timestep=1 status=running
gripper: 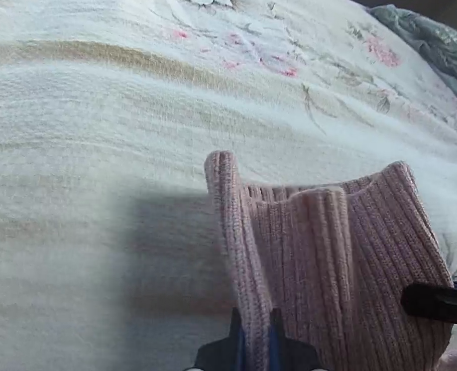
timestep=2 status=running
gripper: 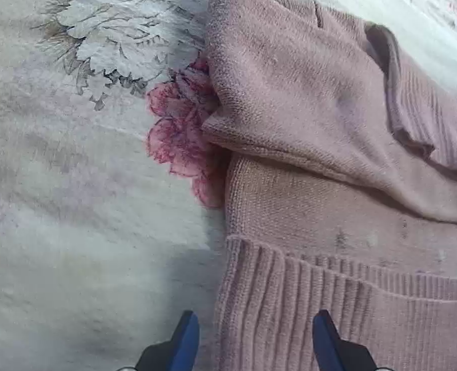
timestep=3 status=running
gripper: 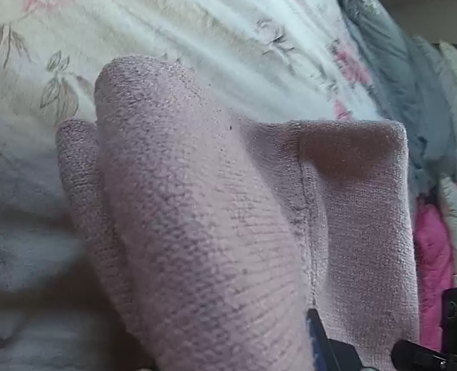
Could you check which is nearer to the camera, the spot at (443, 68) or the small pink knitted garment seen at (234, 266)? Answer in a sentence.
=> That's the small pink knitted garment seen at (234, 266).
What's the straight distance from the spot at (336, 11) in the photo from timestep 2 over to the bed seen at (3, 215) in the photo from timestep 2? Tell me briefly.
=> Just about 32.3 cm.
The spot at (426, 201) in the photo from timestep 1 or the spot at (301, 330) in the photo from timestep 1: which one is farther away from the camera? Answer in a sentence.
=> That's the spot at (426, 201) in the photo from timestep 1.
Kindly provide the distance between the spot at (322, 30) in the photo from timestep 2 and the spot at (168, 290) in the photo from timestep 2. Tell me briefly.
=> 23.4 cm
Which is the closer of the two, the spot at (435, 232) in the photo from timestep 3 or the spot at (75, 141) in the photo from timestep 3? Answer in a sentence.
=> The spot at (75, 141) in the photo from timestep 3 is nearer the lens.
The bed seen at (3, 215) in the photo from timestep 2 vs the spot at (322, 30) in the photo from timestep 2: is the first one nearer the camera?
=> Yep.
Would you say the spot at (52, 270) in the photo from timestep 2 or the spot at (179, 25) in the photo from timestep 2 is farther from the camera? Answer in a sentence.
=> My answer is the spot at (179, 25) in the photo from timestep 2.
